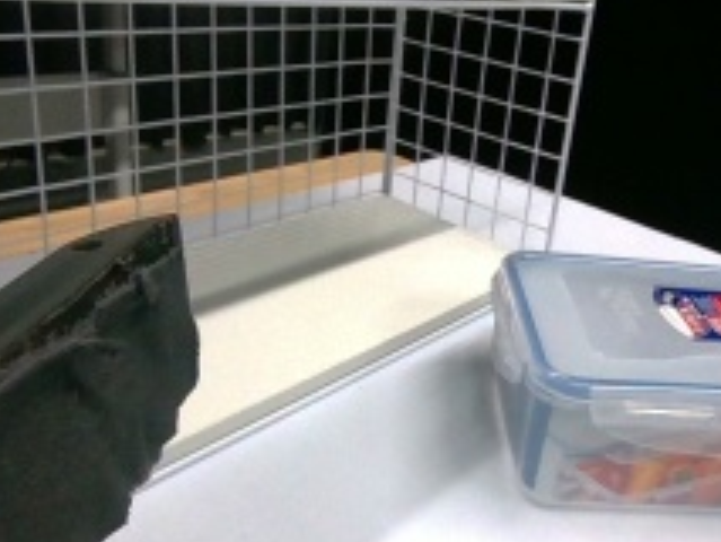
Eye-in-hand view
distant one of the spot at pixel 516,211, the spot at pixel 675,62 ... spot at pixel 675,62
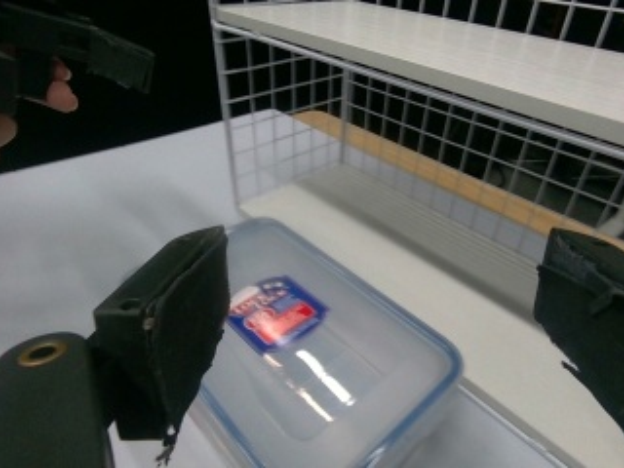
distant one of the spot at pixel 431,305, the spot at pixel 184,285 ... spot at pixel 431,305
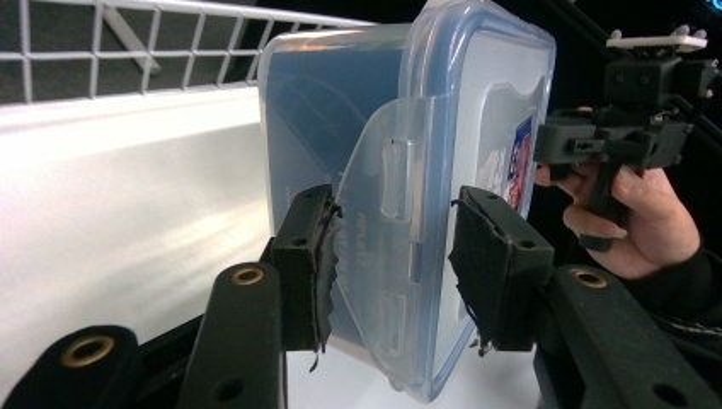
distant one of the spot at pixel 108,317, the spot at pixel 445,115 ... spot at pixel 108,317
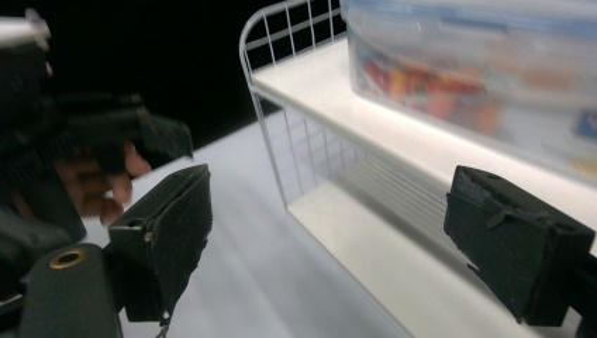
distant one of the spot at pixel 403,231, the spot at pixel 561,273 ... spot at pixel 403,231
